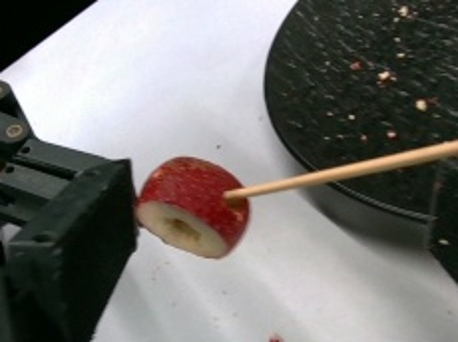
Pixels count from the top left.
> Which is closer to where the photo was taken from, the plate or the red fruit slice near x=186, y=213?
The red fruit slice
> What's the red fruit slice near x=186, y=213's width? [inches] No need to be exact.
1 in
